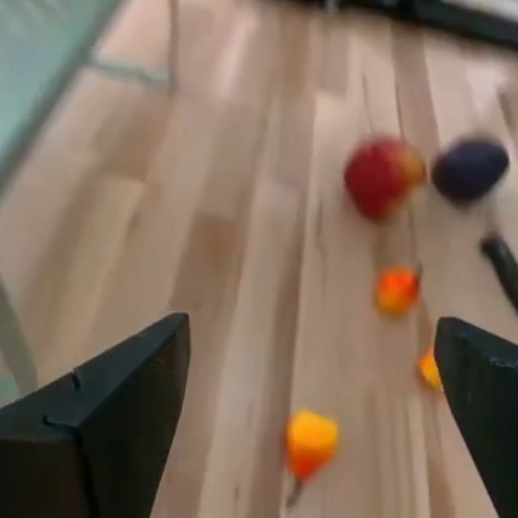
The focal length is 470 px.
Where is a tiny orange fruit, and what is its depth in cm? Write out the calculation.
Location: (310, 438)
Opposite edges: (312, 412), (312, 475)
Size in the image = 475 - 412 = 63 px
Physical size ≈ 3.4 cm
Depth = focal length × physical size / size in the image = 470 × 3.4 / 63 = 25.4 cm
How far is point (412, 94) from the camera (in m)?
0.518
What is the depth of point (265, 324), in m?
0.317
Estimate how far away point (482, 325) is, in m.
0.353
